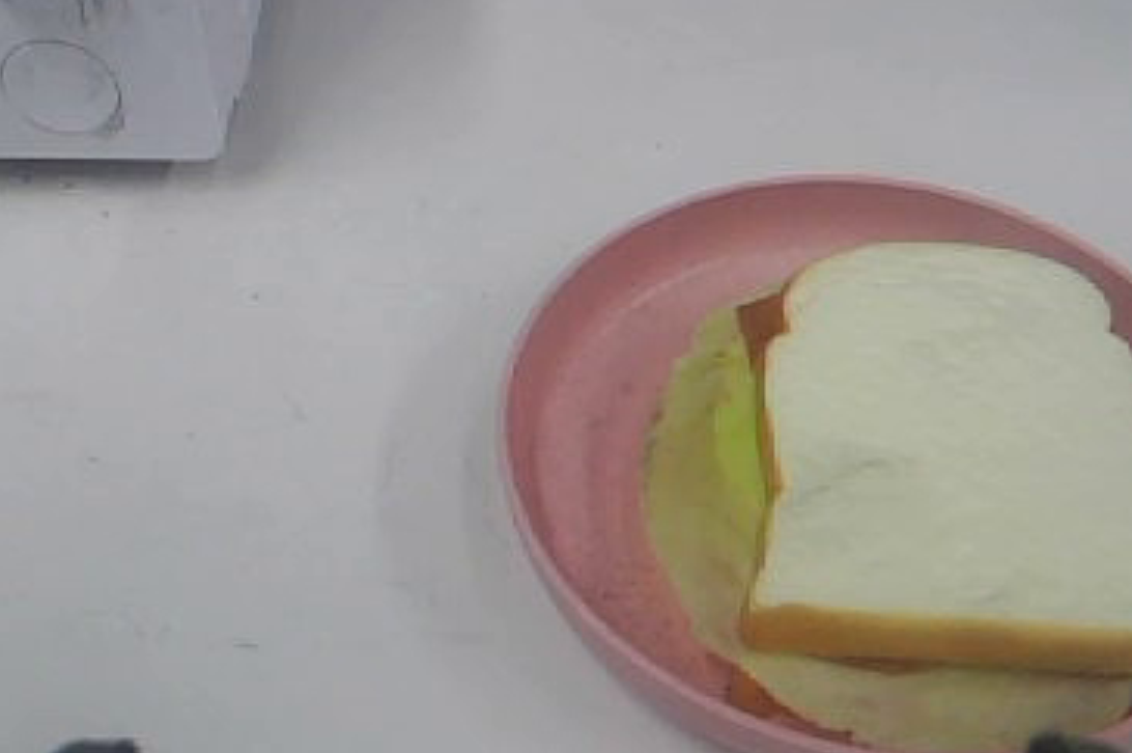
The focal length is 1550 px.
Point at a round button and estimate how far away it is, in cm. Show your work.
Location: (60, 85)
Endpoints: (1, 87), (116, 87)
Apparent span = 116 − 1 = 115 px
Actual span ≈ 3.5 cm
Distance = focal length × actual span ÷ apparent span = 1550 × 3.5 ÷ 115 = 47.2 cm
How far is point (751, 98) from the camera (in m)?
0.569
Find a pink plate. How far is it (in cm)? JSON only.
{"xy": [604, 337], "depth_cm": 47.0}
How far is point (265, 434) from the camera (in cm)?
46.0
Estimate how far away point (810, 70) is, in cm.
58.1
